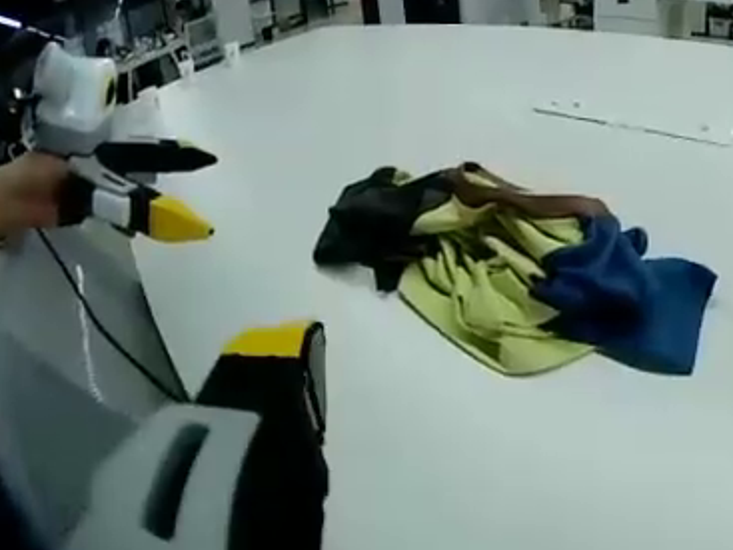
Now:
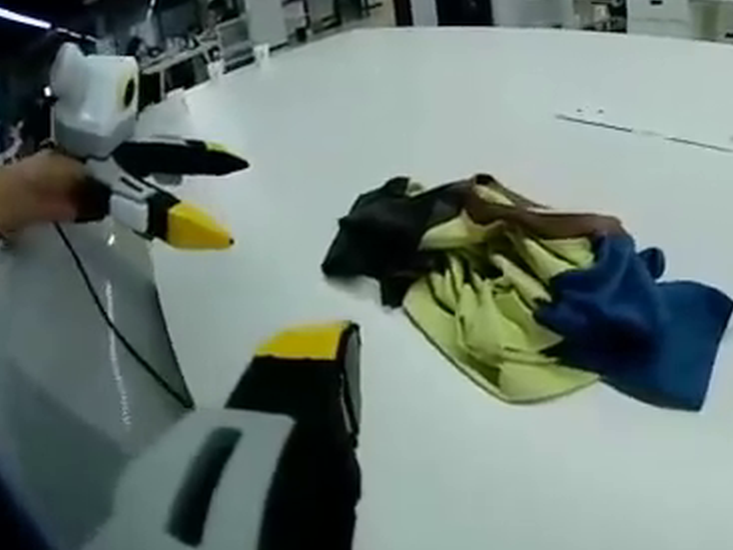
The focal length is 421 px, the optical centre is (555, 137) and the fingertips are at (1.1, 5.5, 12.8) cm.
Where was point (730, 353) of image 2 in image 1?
[714, 320]
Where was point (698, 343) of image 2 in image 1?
[684, 312]
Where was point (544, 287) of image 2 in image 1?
[537, 264]
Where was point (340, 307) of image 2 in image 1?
[334, 293]
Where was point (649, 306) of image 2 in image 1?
[638, 280]
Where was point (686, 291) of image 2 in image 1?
[670, 265]
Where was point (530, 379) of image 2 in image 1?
[528, 352]
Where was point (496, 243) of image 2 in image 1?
[487, 225]
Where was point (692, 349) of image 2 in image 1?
[679, 318]
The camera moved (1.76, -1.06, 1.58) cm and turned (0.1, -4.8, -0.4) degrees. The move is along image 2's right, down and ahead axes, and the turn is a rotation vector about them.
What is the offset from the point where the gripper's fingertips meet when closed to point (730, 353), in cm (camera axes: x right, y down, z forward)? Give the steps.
Same point in image 1: (714, 320)
Lens distortion: too large to triangulate
Depth ≈ 23.5 cm
Right of the camera ≈ 11.5 cm
Down from the camera ≈ 14.2 cm
From the fingertips = (right, down, depth) − fingertips = (11.5, 14.2, 23.5) − (1.1, 5.5, 12.8) = (10.4, 8.7, 10.7) cm
Would the fingertips close on that exact spot? no
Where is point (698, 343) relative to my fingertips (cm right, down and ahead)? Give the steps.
Same point in image 1: (684, 312)
Lens distortion: too large to triangulate
Depth ≈ 23.4 cm
Right of the camera ≈ 9.0 cm
Down from the camera ≈ 13.0 cm
From the fingertips = (right, down, depth) − fingertips = (9.0, 13.0, 23.4) − (1.1, 5.5, 12.8) = (7.9, 7.5, 10.6) cm
Would the fingertips close on that exact spot? no
